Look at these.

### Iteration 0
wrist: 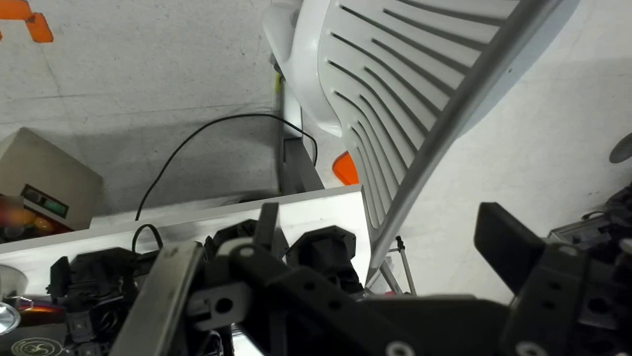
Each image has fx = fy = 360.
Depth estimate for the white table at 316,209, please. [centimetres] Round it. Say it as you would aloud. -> seventy centimetres
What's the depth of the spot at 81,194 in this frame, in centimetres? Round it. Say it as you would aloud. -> one hundred nine centimetres

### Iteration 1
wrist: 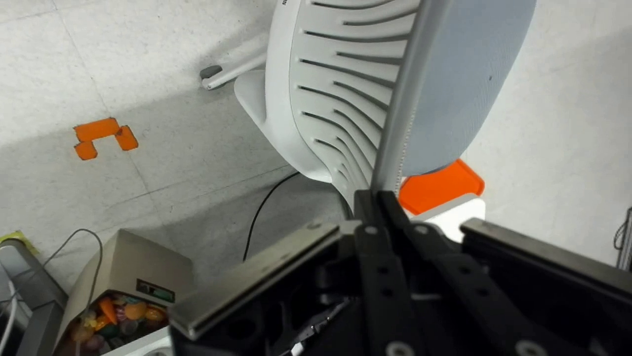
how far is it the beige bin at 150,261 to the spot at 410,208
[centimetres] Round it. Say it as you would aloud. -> one hundred two centimetres

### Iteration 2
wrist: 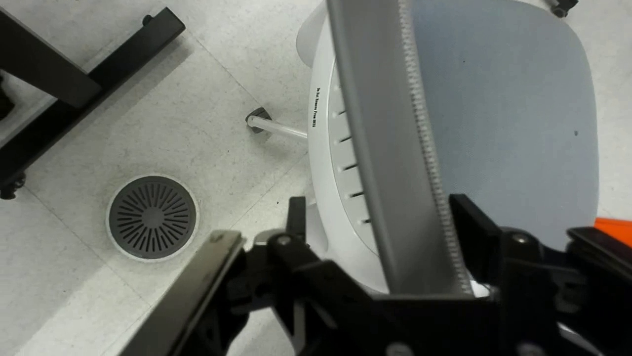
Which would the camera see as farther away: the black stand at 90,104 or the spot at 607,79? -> the spot at 607,79
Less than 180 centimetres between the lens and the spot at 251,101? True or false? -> true
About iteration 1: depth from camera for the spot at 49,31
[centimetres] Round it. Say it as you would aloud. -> eighty-eight centimetres
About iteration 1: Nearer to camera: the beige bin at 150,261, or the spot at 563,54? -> the beige bin at 150,261
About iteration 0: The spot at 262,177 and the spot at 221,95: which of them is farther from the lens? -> the spot at 262,177
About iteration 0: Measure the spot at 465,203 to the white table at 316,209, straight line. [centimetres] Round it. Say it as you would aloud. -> one hundred forty-one centimetres
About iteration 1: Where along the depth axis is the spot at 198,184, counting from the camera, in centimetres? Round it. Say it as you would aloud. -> one hundred seventeen centimetres
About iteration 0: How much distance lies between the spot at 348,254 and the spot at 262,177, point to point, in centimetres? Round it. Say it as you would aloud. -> seventy-two centimetres
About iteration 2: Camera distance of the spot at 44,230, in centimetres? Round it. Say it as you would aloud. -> ninety-six centimetres
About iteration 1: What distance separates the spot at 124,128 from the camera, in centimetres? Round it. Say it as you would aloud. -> one hundred three centimetres
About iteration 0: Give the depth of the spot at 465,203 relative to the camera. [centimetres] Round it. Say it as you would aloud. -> one hundred eighty-eight centimetres
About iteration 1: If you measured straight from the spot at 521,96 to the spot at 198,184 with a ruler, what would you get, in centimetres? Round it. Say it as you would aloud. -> one hundred thirty-two centimetres
